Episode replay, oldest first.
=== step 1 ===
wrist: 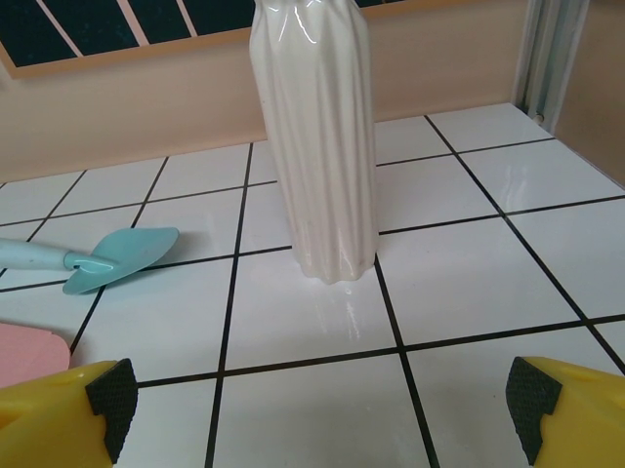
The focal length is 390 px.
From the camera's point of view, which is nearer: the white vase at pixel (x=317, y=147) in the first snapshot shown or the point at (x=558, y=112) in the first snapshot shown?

the white vase at pixel (x=317, y=147) in the first snapshot shown

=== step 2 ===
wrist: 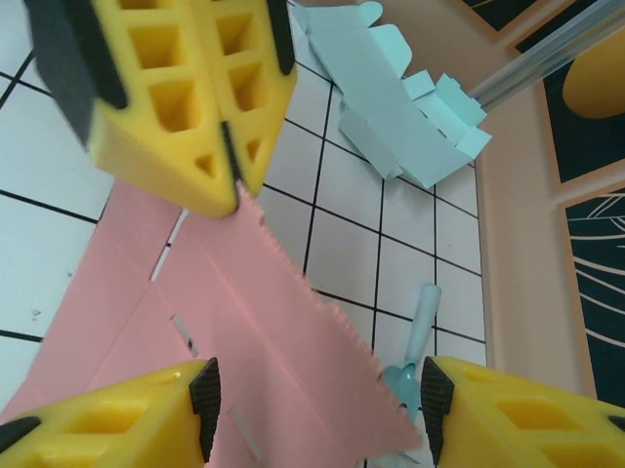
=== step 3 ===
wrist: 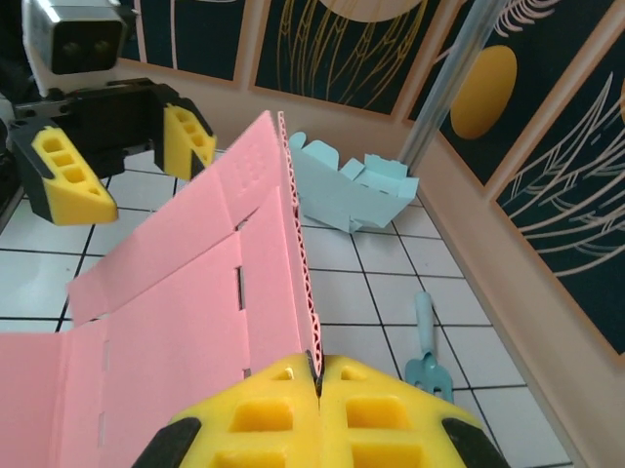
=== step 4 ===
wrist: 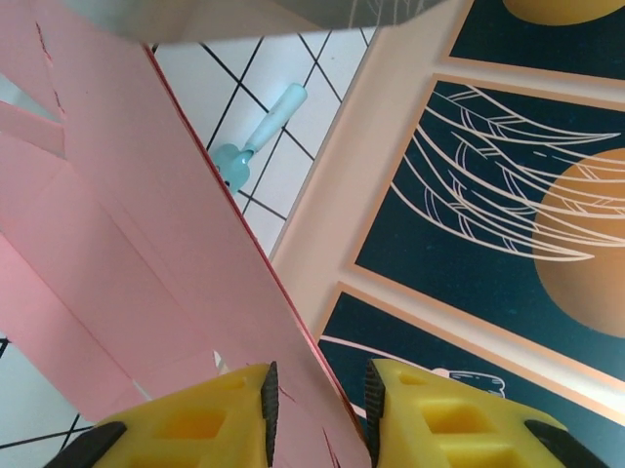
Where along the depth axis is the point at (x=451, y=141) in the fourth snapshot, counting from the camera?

Roughly 55cm from the viewpoint.

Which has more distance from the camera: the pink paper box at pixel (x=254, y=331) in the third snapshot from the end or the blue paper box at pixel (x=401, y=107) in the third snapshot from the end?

The blue paper box, it's more distant.

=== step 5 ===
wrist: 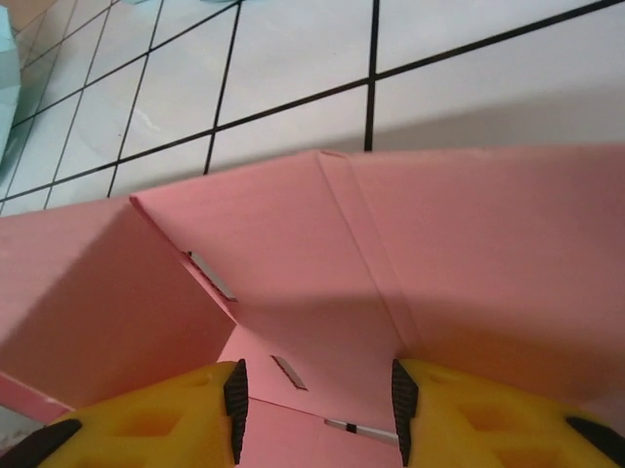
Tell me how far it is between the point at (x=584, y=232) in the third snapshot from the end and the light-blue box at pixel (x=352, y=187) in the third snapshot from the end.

About 41cm, straight-line.

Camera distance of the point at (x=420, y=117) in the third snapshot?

Around 87cm.

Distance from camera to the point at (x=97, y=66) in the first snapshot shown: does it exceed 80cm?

Nope.

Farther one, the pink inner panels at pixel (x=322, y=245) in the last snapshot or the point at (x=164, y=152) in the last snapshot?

Looks like the point at (x=164, y=152) in the last snapshot.

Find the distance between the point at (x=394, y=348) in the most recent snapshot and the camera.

Looks like 9cm.

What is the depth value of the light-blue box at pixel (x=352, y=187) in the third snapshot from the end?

It's about 79cm away.

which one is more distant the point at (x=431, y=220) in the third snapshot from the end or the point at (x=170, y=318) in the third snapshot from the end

The point at (x=431, y=220) in the third snapshot from the end is further.

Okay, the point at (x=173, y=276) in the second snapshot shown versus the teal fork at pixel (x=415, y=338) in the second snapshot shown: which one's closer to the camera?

The point at (x=173, y=276) in the second snapshot shown.

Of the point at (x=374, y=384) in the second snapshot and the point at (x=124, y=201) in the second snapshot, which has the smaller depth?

The closer one is the point at (x=374, y=384) in the second snapshot.

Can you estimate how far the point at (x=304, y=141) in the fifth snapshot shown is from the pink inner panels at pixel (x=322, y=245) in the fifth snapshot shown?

About 12cm.

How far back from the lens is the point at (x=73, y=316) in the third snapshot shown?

Maybe 28cm.

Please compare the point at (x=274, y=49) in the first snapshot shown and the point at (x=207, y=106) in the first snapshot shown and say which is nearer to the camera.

Going with the point at (x=274, y=49) in the first snapshot shown.

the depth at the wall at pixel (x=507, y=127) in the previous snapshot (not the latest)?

Maybe 52cm.

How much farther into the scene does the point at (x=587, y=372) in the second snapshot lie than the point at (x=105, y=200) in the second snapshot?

Looks like 12cm.

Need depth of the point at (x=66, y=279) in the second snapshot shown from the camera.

30cm, roughly.

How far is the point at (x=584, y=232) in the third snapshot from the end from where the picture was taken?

It's roughly 53cm from the lens.

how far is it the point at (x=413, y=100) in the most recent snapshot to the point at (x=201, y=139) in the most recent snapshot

I'd say 13cm.

